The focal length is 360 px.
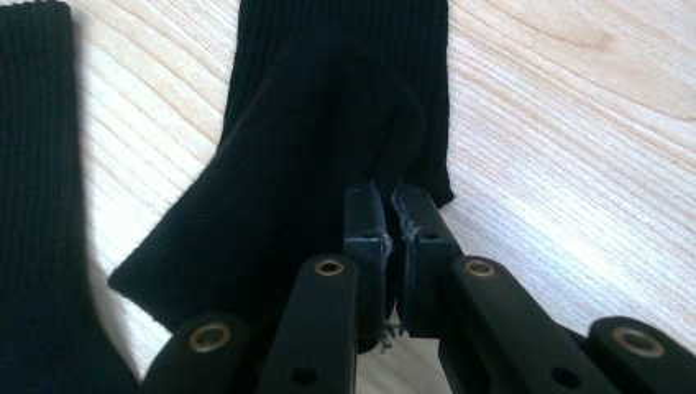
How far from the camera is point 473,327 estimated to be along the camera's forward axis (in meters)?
0.061

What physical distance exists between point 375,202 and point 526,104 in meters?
0.074

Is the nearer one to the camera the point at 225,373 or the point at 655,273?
the point at 225,373

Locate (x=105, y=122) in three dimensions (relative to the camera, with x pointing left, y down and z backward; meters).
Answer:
(0.084, -0.026, -0.123)

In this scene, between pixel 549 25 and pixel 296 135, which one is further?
pixel 549 25

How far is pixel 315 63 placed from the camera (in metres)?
0.103

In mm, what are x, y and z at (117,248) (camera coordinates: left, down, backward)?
(74, 17, -114)

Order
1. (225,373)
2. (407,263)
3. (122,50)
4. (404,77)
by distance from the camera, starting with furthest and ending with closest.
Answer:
(122,50)
(404,77)
(407,263)
(225,373)

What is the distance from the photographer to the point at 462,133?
12.2cm

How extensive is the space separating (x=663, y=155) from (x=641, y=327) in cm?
9.5

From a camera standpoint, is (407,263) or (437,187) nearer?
(407,263)

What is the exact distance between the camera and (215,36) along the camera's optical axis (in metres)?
0.129

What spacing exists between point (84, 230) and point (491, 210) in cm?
13.3

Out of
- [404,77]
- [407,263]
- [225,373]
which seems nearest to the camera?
[225,373]

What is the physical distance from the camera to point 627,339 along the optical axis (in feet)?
0.185

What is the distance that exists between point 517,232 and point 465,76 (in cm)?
5.7

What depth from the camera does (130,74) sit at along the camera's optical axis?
126 mm

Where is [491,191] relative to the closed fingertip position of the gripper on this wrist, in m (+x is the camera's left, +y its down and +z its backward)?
(-0.039, -0.008, -0.006)

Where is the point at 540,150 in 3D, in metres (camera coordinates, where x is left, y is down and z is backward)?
(-0.066, -0.016, -0.121)

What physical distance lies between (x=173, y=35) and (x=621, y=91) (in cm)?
16.2

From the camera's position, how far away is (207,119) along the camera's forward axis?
0.123 meters

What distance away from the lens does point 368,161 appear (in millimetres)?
103

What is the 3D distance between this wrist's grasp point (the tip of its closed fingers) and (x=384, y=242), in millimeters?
36

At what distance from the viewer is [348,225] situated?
8.1 centimetres

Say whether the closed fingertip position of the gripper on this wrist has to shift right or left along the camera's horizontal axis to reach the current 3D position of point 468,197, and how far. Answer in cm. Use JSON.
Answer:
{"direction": "right", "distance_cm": 3.1}

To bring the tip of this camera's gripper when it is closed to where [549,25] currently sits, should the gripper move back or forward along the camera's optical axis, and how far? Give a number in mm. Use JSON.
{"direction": "forward", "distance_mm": 18}
